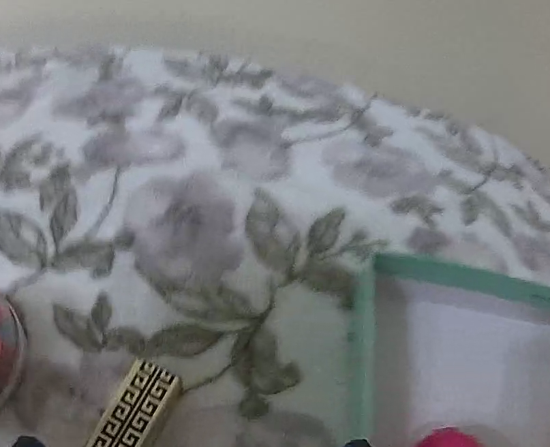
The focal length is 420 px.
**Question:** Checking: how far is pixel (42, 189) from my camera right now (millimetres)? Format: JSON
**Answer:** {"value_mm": 225}

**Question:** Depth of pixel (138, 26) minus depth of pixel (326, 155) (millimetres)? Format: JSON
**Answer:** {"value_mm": 93}

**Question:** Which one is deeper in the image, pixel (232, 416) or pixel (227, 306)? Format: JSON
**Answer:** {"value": "pixel (227, 306)"}

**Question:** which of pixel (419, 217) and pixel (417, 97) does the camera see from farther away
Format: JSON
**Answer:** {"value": "pixel (417, 97)"}

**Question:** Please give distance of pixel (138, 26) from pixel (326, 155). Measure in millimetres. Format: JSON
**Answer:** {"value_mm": 236}

